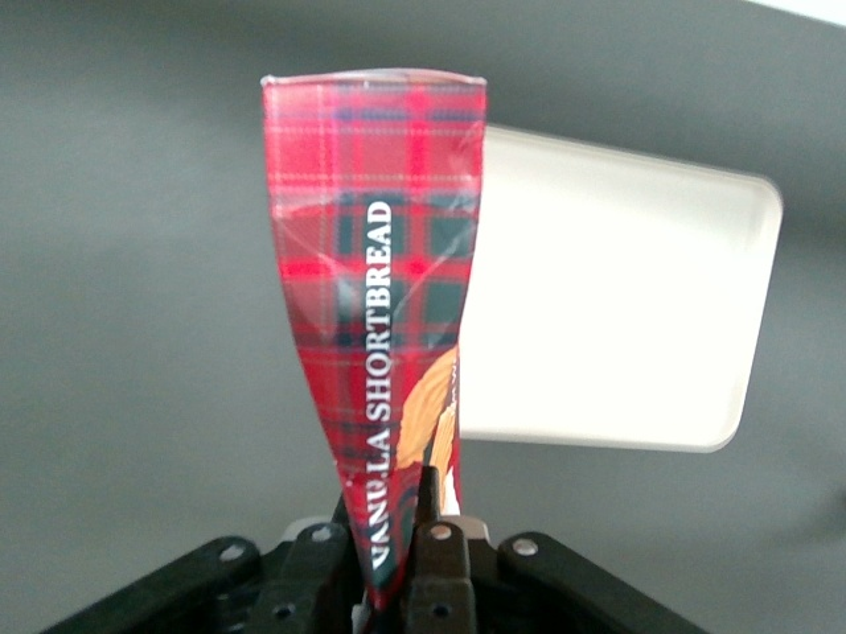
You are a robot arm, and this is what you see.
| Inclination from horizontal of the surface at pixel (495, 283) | 0 deg |
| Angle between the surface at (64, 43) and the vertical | 90 deg |
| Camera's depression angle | 78 deg |
